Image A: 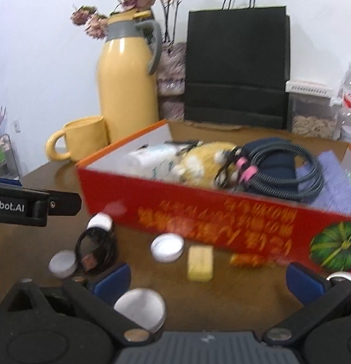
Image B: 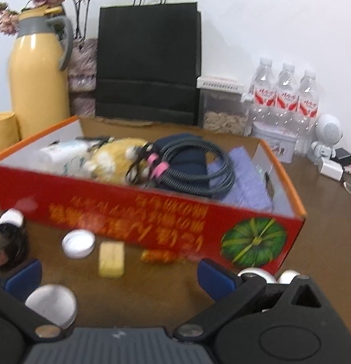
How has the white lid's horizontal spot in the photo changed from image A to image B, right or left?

left

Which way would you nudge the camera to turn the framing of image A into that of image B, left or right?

right

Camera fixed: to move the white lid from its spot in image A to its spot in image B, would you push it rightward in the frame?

no

